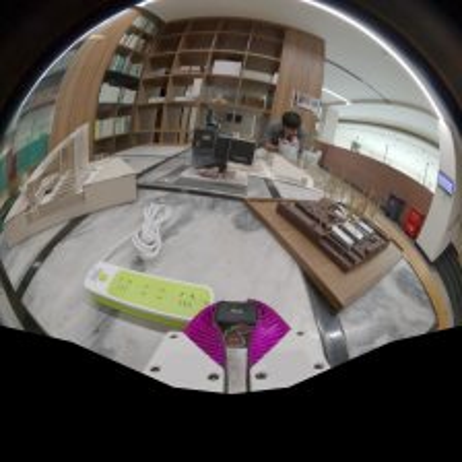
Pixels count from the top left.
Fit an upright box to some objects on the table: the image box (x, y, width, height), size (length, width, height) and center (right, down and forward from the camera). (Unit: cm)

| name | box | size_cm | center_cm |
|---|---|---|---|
| green white power strip | [85, 262, 129, 66] | [19.5, 6.0, 3.3] | [-12.4, 9.4, 21.9] |

